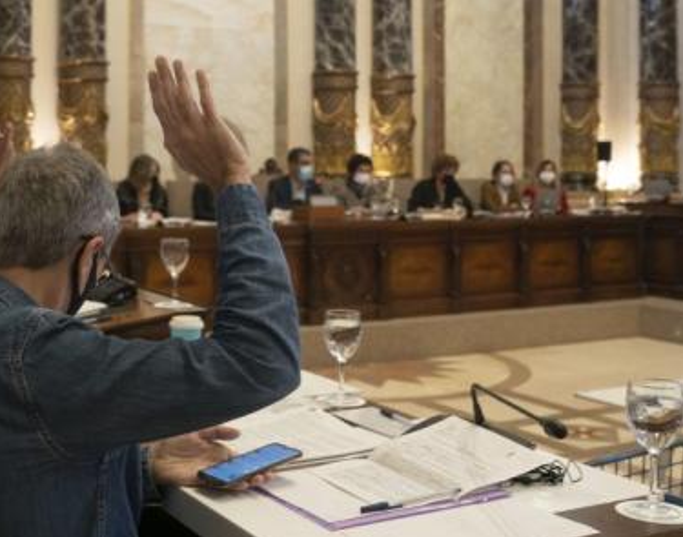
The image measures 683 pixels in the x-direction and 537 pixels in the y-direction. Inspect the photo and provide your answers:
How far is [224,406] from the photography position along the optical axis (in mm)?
1641

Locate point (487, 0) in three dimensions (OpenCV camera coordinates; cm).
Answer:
(178, -328, 1407)

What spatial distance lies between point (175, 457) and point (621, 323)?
26.8ft

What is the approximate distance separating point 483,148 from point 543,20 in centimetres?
186

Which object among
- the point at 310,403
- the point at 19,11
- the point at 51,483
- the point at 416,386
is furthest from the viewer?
the point at 19,11

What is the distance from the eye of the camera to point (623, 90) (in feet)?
48.3

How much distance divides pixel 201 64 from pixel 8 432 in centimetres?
1102

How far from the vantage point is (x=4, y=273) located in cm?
173

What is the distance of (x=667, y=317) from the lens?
31.3 feet

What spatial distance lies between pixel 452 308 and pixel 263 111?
4.55 meters

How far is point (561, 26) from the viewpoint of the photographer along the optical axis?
14.5 m

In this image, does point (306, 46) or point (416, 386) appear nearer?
point (416, 386)

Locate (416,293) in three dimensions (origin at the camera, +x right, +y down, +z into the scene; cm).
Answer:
(56, 19, 871)

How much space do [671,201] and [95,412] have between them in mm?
9996

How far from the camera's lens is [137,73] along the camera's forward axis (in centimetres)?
1199

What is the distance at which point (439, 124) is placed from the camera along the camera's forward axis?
13.8 metres

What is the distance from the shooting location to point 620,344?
9.31 meters

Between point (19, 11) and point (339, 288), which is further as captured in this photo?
point (19, 11)

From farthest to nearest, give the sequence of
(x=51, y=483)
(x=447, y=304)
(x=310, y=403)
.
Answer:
(x=447, y=304) → (x=310, y=403) → (x=51, y=483)

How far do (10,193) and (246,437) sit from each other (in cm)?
73

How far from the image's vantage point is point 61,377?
1549mm

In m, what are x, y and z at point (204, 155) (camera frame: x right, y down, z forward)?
(-0.22, -0.18, 1.84)

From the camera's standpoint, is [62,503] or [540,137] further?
[540,137]
